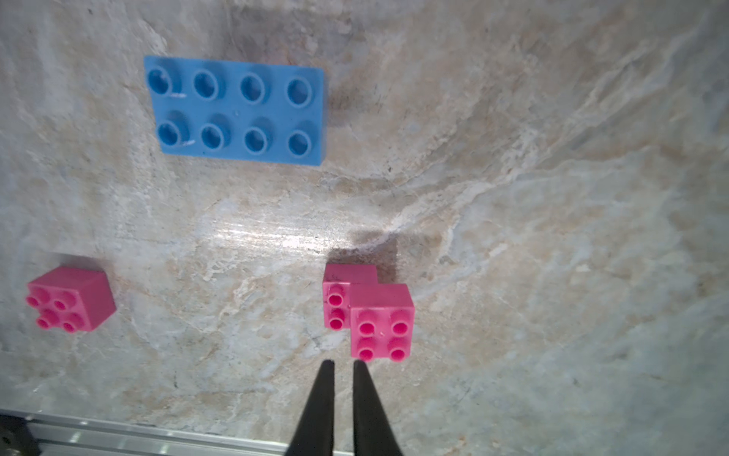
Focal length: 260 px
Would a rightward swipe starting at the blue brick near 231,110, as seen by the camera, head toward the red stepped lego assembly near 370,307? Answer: yes
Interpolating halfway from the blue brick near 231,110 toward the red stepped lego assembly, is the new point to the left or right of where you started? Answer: right
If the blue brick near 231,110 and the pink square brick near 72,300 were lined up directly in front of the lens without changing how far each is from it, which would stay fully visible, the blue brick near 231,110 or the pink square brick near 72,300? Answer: the blue brick
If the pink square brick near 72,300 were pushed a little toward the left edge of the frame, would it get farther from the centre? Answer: yes
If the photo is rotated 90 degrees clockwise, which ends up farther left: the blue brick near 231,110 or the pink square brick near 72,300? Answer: the pink square brick
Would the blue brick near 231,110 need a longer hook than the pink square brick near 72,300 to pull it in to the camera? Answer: no
